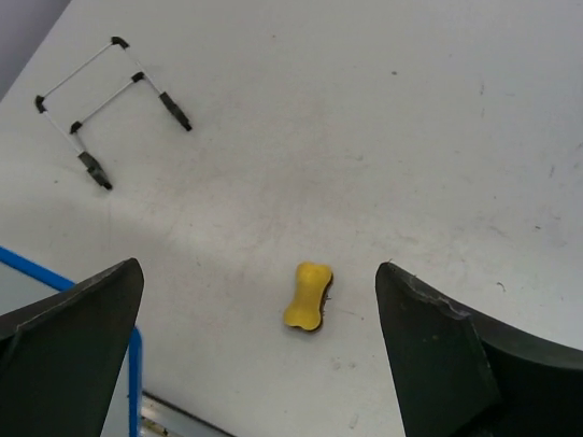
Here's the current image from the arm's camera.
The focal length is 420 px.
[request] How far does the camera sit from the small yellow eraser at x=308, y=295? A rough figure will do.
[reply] roughly 45 centimeters
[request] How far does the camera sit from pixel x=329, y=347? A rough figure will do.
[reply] roughly 44 centimeters
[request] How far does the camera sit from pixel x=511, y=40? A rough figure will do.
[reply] roughly 54 centimeters
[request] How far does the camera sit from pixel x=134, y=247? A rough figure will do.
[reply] roughly 55 centimeters
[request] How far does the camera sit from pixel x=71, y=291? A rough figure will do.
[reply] roughly 11 centimeters
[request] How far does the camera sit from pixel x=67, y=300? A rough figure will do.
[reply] roughly 10 centimeters
